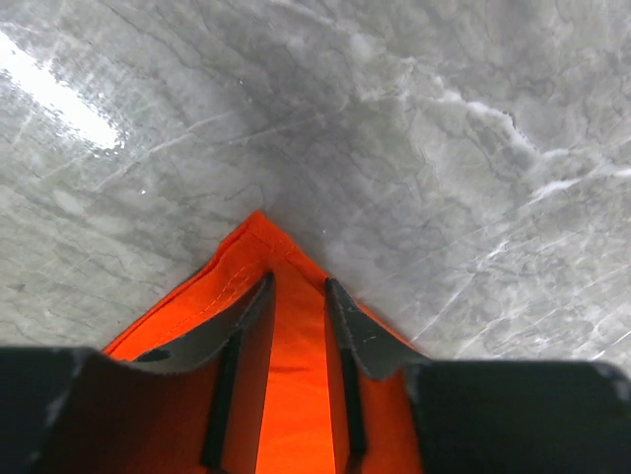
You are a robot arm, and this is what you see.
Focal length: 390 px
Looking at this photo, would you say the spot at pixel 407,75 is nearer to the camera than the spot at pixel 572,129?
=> yes
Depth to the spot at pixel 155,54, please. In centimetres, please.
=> 10.5
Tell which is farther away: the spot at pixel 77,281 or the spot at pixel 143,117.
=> spot at pixel 77,281
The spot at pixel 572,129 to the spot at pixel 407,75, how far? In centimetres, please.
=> 7.3
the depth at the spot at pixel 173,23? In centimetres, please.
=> 10.2
